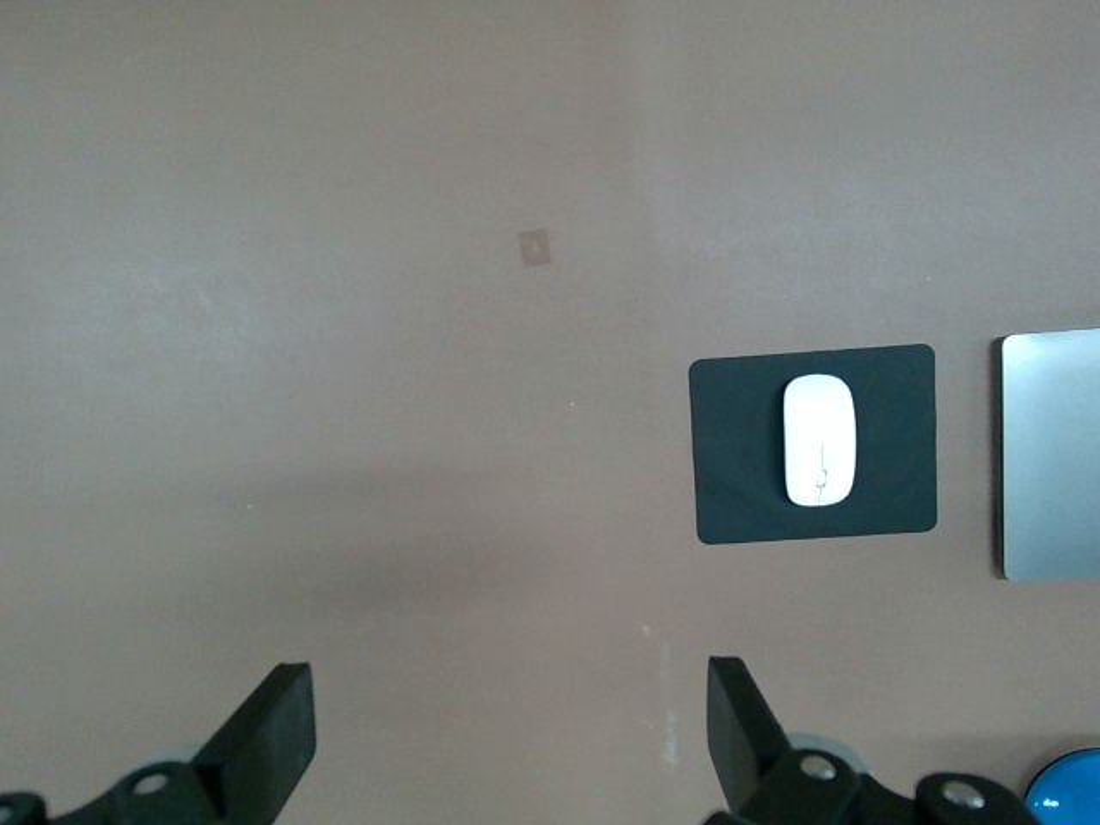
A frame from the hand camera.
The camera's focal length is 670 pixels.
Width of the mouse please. 5.9 centimetres, roughly.
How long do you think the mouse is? Approximately 11.3 centimetres.
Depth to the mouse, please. Roughly 55.5 centimetres.
